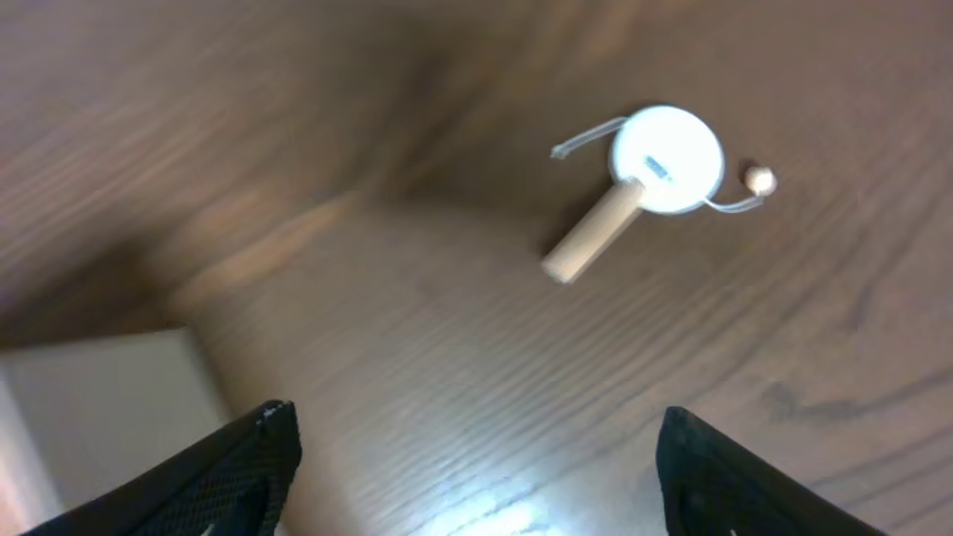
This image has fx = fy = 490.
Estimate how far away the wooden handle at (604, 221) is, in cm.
23.5
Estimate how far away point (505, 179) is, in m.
0.242
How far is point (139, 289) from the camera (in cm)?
24.8
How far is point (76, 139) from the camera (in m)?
0.254
